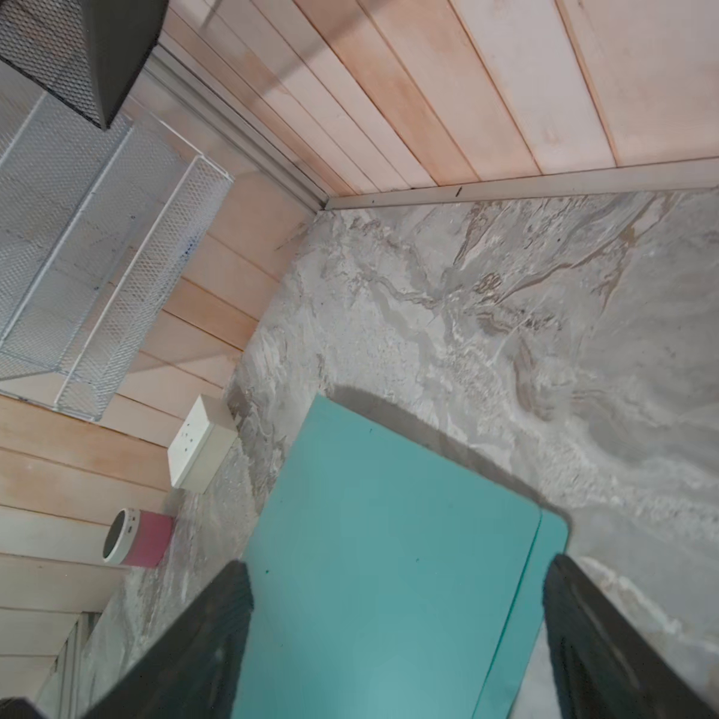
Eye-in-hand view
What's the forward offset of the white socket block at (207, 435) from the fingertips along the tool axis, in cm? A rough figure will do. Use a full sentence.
Counting only the direction the gripper points, the white socket block at (207, 435) is ahead of the jaw tips by 33cm.
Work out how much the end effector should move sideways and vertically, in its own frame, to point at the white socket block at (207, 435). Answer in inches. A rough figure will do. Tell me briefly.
It's 8in to the left and 8in down.
